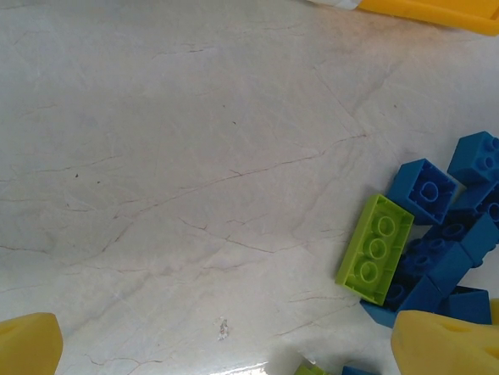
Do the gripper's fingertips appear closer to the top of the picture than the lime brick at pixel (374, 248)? No.
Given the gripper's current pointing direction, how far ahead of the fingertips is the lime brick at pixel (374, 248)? 11.0 centimeters forward.
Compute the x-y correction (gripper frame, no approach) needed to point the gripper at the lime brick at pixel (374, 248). 9.6 centimeters right; 4.5 centimeters down.
